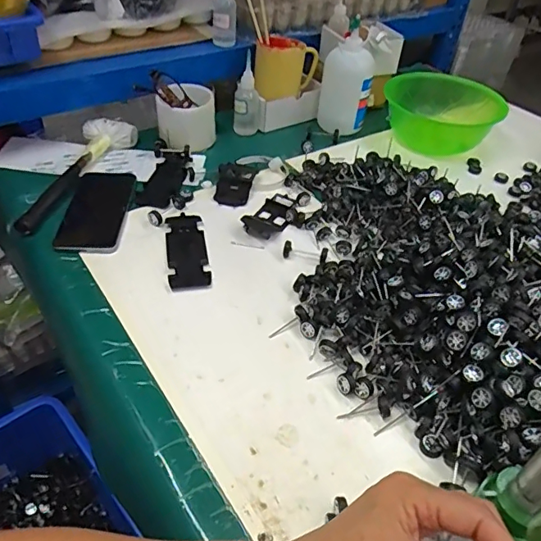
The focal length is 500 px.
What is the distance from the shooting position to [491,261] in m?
0.492

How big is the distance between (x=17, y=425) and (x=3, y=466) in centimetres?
9.1

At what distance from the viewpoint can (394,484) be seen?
284mm

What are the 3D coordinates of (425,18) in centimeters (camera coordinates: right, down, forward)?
(33.3, -54.0, 106.2)

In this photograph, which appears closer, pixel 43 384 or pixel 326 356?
pixel 326 356

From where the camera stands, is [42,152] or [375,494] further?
[42,152]

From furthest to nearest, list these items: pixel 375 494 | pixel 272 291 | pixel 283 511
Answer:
pixel 272 291 > pixel 283 511 > pixel 375 494

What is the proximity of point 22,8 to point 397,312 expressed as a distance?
0.606 m

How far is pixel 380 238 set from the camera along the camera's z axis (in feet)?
2.059

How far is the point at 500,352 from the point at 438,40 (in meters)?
0.953

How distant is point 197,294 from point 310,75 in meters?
0.491

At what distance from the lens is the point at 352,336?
1.644 feet

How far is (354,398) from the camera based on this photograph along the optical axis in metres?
0.460

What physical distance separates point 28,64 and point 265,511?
2.158 ft

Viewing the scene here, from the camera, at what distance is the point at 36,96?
69.4 cm

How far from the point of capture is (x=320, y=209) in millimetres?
659

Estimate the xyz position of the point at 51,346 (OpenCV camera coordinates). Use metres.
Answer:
(-0.431, 0.149, 0.974)

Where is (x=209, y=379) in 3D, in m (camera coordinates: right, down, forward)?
(-0.058, 0.104, 0.473)

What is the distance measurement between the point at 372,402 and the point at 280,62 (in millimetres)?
562

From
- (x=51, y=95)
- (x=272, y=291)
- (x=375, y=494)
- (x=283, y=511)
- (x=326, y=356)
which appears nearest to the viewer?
(x=375, y=494)

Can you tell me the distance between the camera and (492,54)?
125.6 centimetres

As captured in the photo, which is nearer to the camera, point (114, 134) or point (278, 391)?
point (278, 391)

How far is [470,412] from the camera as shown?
0.427 m
